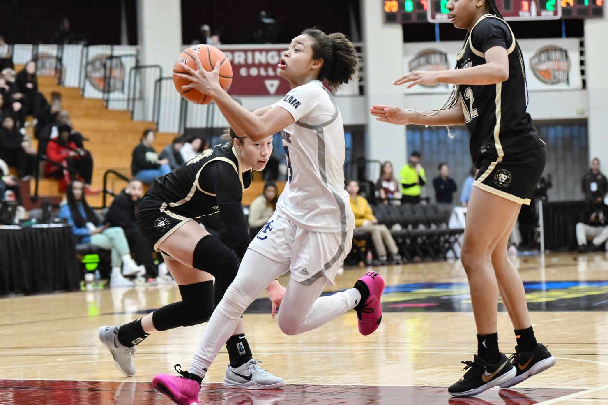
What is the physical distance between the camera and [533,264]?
14719mm

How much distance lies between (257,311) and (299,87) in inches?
192

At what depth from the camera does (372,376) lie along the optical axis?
14.7 ft

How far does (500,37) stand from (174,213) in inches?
70.6

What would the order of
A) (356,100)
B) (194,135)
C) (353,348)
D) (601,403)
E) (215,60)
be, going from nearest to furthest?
(601,403) < (215,60) < (353,348) < (194,135) < (356,100)

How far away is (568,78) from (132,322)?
19049 millimetres

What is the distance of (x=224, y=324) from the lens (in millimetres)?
3931

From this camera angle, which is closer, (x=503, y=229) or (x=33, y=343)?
(x=503, y=229)

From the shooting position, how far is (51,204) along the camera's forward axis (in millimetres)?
14393

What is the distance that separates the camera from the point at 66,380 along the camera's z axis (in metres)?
4.68

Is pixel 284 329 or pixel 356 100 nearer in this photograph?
pixel 284 329

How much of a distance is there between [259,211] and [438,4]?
8137mm

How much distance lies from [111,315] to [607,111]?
1637 cm

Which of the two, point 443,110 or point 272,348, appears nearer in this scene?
point 443,110

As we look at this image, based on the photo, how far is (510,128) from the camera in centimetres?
397

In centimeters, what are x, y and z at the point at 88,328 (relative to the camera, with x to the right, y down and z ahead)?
(-168, 98, 736)

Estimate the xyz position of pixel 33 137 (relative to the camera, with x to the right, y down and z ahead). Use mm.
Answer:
(-4751, -1145, 16497)

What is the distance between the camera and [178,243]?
4.51 m

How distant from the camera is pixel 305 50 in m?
4.04

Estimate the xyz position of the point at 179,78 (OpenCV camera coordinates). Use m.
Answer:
(-0.53, -0.52, 3.97)

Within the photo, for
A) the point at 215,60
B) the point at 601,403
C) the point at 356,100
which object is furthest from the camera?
the point at 356,100

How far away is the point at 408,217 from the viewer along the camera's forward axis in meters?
16.9

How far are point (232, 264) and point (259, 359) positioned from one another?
1.09m
